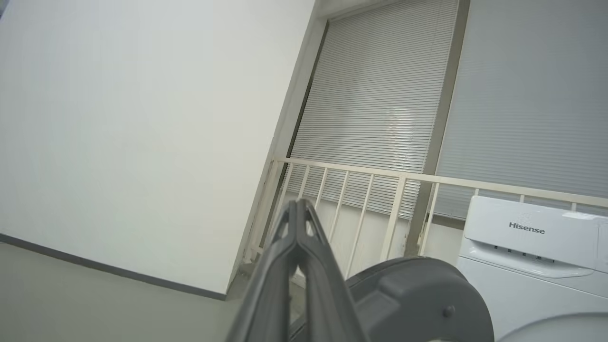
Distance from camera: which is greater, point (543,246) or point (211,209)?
point (211,209)
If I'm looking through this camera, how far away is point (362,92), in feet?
about 4.8 feet
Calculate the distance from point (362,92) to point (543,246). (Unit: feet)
about 4.1 feet
